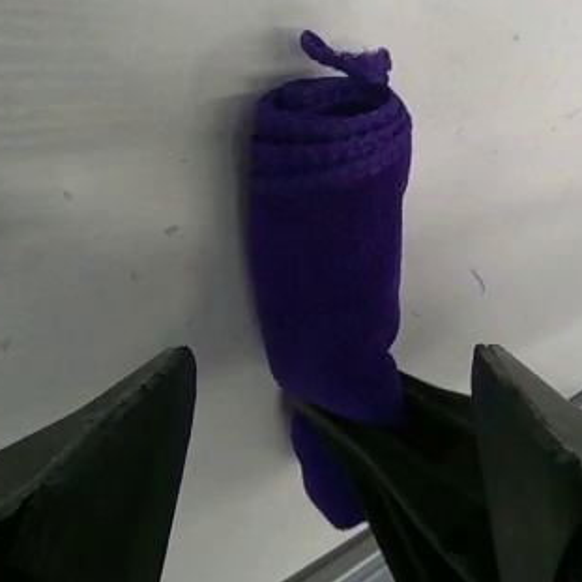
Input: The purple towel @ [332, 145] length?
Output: 10.6 cm
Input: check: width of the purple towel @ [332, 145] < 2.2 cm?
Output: no
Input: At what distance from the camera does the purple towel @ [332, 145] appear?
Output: 19.0 cm
